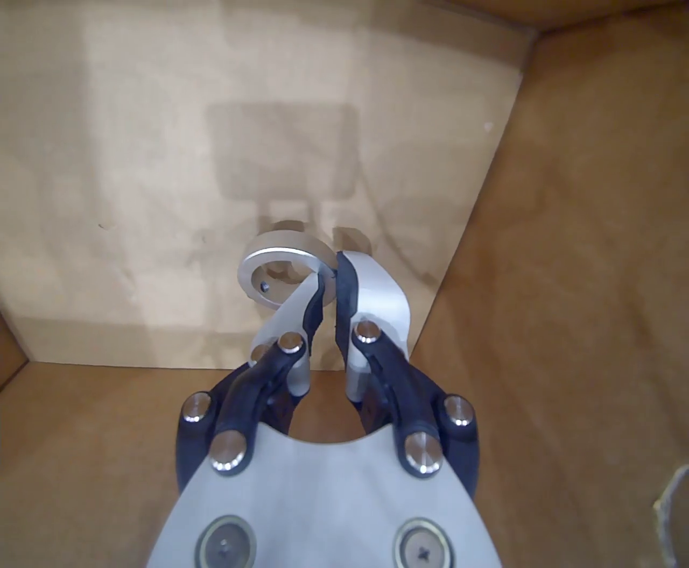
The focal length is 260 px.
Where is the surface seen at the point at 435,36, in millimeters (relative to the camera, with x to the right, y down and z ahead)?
(43, -99, 98)

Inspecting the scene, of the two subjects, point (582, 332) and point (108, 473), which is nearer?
point (582, 332)

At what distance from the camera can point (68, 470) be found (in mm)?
125

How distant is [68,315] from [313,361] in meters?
0.162

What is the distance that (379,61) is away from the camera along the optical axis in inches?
4.02

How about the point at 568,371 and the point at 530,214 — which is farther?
the point at 530,214

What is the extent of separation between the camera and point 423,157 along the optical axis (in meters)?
0.124

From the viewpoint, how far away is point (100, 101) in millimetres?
101

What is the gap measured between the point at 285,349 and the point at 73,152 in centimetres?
13.3

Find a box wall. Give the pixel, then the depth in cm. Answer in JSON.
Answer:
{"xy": [162, 161], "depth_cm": 11.6}

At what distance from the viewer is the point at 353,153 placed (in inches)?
4.74

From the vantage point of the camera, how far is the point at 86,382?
0.552 feet

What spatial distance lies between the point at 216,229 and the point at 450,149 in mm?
126

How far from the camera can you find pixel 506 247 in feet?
0.384

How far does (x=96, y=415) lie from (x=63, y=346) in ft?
0.188

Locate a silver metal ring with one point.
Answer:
[272, 257]

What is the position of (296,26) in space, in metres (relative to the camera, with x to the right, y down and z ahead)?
(-0.013, -0.097, 0.094)

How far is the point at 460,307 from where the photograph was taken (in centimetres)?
14.7

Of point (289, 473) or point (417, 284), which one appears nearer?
point (289, 473)
